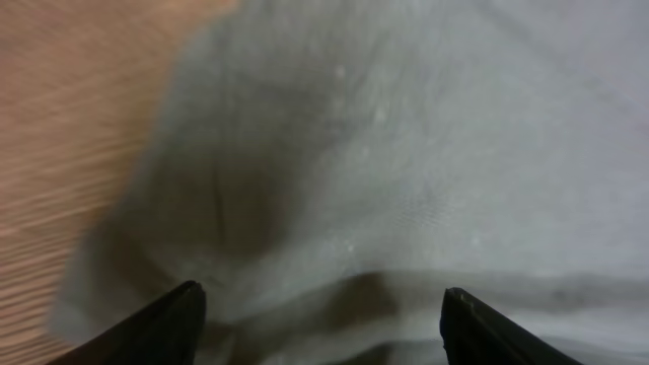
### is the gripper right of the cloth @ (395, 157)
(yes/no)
No.

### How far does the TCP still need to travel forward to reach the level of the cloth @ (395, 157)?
Something like 0.058 metres.

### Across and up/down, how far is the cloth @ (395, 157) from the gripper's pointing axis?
It's 0.030 metres to the right and 0.021 metres up.

